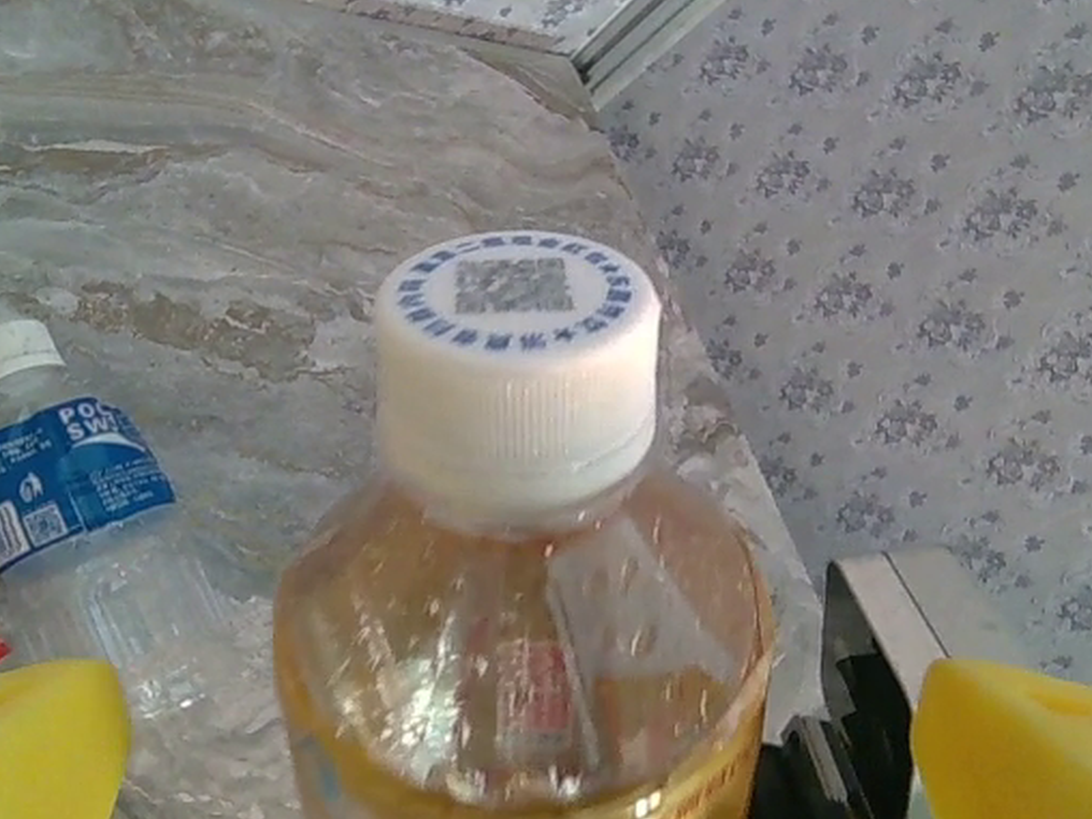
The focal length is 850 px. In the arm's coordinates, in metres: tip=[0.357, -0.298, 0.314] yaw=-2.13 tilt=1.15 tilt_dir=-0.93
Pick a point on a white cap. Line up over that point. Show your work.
White cap: pixel (11, 347)
Going straight down, the gripper lands at: (453, 725)
Error right in the picture ≈ -0.051 m
Error up in the picture ≈ 0.163 m
Picture right, in the arm's axes = (cos(yaw), sin(yaw)) = (cos(-2.13), sin(-2.13)) = (-0.531, -0.848)
Picture up, in the arm's axes = (-sin(yaw), cos(yaw)) = (0.848, -0.531)
Move = error right × picture right + error up × picture up = -0.051 × (-0.531, -0.848) + 0.163 × (0.848, -0.531) = (0.165, -0.043) m
Goal = tip + move = (0.357, -0.298) + (0.165, -0.043) = (0.522, -0.341) m
Distance to move = √(0.165² + (-0.043)²) = 0.171 m
Lined up to begin with (within 0.02 m)? 0.171 ≥ 0.02, so no
